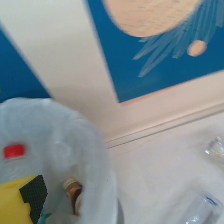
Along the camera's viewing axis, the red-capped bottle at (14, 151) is 12 inches out.
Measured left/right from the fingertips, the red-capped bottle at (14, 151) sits 8 inches to the left.
